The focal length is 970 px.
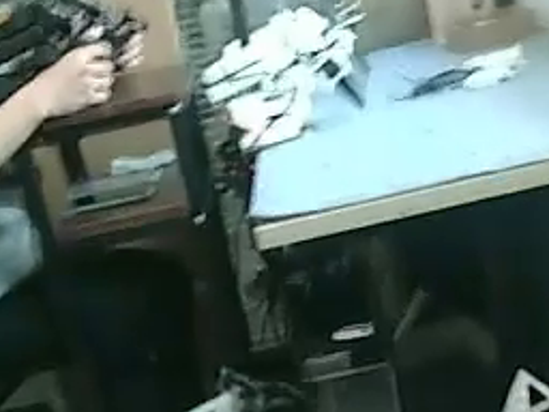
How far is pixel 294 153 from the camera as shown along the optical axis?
4.401ft

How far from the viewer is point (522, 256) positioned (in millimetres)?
1329

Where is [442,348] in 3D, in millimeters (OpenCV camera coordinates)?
(409, 347, 2312)

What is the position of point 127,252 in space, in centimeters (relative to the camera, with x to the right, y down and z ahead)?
(-26.6, 8.5, 178.2)

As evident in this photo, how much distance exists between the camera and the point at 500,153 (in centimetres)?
111.6

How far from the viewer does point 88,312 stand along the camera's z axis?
5.666 ft

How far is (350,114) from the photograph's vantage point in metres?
1.519

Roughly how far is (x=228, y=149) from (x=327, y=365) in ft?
1.474

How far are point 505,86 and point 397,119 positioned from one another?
7.04 inches

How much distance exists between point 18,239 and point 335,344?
0.588 metres

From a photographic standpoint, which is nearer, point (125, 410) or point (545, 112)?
point (545, 112)

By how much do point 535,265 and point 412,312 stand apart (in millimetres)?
1102

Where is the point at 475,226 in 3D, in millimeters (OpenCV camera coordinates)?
(282, 28, 1341)

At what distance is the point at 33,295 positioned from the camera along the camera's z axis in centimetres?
172.3

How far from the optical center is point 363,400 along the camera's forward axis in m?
1.780

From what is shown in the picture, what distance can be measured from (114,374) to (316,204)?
0.834 metres

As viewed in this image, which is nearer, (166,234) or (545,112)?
(545,112)

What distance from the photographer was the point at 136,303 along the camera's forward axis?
176.4 centimetres

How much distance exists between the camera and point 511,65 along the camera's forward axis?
1.598m

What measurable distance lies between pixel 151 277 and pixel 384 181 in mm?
784
